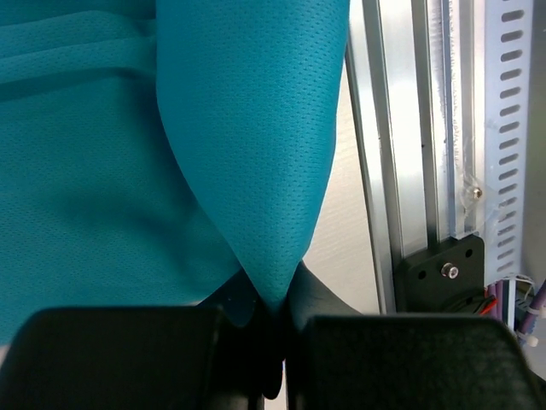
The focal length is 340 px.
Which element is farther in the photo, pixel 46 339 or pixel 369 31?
pixel 369 31

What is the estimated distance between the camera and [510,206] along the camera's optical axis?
239mm

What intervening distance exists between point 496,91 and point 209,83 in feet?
0.637

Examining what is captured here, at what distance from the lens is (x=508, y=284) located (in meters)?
0.270

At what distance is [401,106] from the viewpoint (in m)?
0.189

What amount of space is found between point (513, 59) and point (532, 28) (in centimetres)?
2.1

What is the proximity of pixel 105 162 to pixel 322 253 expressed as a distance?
124 millimetres

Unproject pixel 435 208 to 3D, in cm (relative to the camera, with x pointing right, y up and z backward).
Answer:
(10.4, -0.2, -21.9)

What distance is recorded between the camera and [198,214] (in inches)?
6.29

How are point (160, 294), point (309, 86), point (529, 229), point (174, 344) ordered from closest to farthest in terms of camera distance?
point (174, 344), point (309, 86), point (160, 294), point (529, 229)

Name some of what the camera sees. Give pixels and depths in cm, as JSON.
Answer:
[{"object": "cloth", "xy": [256, 171], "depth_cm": 9.5}]

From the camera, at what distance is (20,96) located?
127 millimetres

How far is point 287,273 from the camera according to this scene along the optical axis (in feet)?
0.319

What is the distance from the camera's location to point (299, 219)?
97 millimetres

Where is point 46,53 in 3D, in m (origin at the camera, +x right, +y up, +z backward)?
(-0.086, 0.057, -0.124)

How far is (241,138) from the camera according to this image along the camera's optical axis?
0.096 meters

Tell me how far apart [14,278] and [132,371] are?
0.154 meters

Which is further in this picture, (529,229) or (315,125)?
(529,229)
